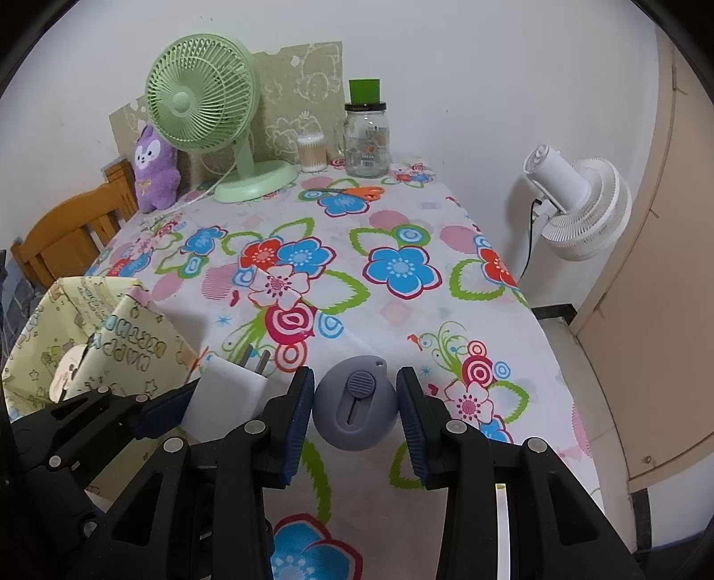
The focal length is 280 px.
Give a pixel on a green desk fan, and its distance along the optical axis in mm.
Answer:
[205, 103], 268 mm

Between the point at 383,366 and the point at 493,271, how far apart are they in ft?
0.721

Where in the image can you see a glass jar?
(366,138)

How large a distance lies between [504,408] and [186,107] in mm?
519

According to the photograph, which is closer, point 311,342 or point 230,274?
point 311,342

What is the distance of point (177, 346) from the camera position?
0.620 feet

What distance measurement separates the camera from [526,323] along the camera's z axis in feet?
0.741

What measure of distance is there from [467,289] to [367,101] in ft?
1.151

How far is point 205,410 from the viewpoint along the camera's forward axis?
11.8cm

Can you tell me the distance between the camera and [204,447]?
0.069 m

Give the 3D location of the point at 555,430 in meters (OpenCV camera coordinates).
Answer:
(0.155, 0.097, 0.154)

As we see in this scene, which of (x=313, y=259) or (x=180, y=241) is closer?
(x=313, y=259)

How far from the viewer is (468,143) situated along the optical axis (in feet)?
1.759

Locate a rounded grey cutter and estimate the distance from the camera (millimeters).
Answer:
[355,415], 110 millimeters

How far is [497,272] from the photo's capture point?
0.277m

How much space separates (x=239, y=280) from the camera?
28.4 centimetres

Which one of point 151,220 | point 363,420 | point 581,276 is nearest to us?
point 363,420

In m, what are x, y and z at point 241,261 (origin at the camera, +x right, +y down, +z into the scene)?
(-0.136, -0.052, 0.307)

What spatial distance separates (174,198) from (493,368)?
654mm

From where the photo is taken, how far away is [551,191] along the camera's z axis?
0.454 m
